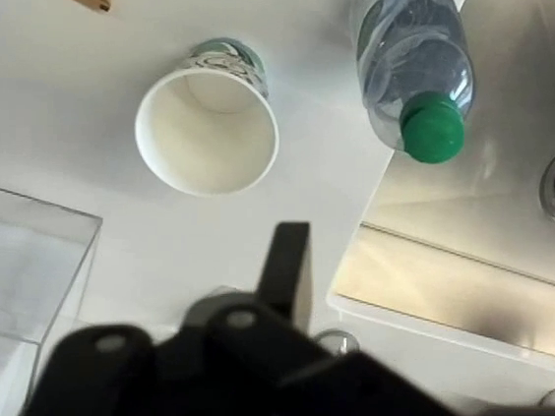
[request] Panning which way, right or left, would be sensible if you want the bottle at 416,80 centred in the shot?
[reply] Right.
[request] Using a heat-style depth colormap where near is light and far is dark, would the green lid or the paper cup be the lighter patch? Answer the paper cup or the green lid.
[reply] The green lid.
[request] If the paper cup had been mistakenly moved to exactly where the green lid is, which way would it need to go back in the image, right or left?
[reply] Left.
[request] By the rule that equal-sized things look smaller with distance, which of two equal-sized objects at these positions would seem smallest, the green lid or the paper cup?
[reply] The paper cup.
[request] After turning the printed photo 180 degrees, which side of the green lid is the paper cup on, left or right?
[reply] Right.
